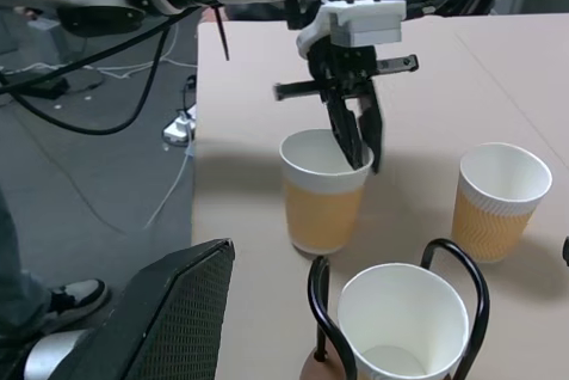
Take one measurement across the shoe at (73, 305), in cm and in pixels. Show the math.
Real size ≈ 9.0 cm
Opposite edges: (65, 286), (79, 319)
Size in the image = √((79 - 65)² + (319 - 286)²) = 36 px
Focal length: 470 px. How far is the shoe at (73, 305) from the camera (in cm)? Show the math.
Distance from the camera = focal length · real size / size in the image = 470 · 9.0 / 36 = 117.5 cm
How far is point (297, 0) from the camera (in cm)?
37.2
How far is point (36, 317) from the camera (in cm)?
107.8
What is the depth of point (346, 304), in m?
0.29
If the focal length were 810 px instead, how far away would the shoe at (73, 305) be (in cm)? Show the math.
Distance from the camera = focal length · real size / size in the image = 810 · 9.0 / 36 = 202.5 cm
